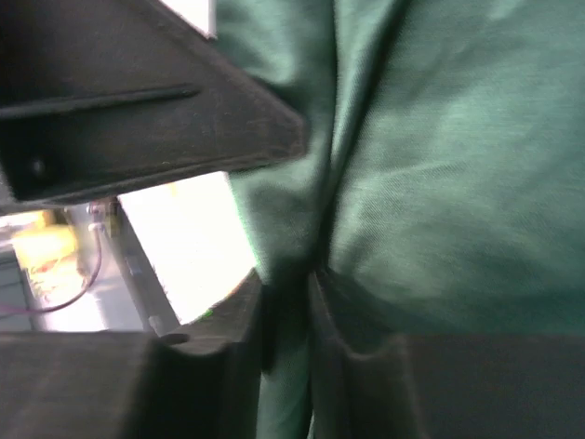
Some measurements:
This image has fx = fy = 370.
### Straight-line distance, the surface at (558, 284) to the surface at (83, 218)?
A) 48 centimetres
B) 75 centimetres
B

### From where the camera sits, does the surface at (185, 249) lie nearer than the surface at (196, 54)?
A) No
B) Yes
A

### How far is it from the surface at (185, 249) over to the surface at (365, 57)?
A) 21 centimetres
B) 14 centimetres
A

### how far the surface at (133, 190) from the surface at (196, 54)
A) 7 centimetres
B) 4 centimetres
B

### Quick one: depth of the surface at (365, 57)?
A) 20 centimetres
B) 10 centimetres
B

### how much further is the surface at (83, 218) than the surface at (558, 284) from the cam
A) 150 centimetres
B) 59 centimetres
C) 95 centimetres
D) 37 centimetres
B

